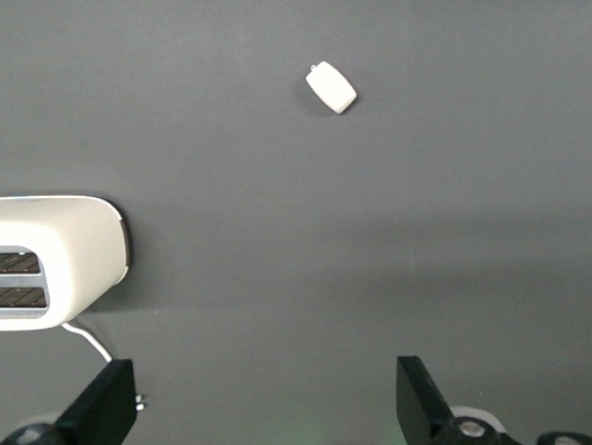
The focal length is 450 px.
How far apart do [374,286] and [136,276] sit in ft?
1.145

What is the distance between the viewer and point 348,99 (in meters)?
0.558

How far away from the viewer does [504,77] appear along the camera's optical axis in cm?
56.1

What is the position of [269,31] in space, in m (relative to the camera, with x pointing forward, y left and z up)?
(0.566, 0.034, 0.242)

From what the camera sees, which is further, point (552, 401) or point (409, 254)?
point (552, 401)

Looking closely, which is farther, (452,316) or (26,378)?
(26,378)

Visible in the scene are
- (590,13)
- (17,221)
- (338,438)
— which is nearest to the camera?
(17,221)

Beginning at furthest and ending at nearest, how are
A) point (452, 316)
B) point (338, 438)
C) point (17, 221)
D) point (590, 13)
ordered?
point (338, 438)
point (452, 316)
point (590, 13)
point (17, 221)

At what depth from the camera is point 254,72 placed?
0.579 metres

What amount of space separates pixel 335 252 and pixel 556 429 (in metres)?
0.438

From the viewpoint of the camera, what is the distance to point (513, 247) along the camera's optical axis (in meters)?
0.614

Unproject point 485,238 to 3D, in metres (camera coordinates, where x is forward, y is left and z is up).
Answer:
(0.613, -0.260, -0.021)

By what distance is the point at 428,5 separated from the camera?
546mm

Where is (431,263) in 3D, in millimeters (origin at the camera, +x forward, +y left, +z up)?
(627, -189, -57)

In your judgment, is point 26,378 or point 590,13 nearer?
point 590,13

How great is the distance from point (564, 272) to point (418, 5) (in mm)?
409

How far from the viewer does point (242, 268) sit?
64.8 centimetres

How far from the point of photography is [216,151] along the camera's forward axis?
60.8cm

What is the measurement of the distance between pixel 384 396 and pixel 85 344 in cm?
46.8

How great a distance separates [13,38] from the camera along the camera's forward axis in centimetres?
58.8

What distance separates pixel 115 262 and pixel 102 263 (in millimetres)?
34

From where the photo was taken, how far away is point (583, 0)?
1.749ft

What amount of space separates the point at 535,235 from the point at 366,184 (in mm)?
241
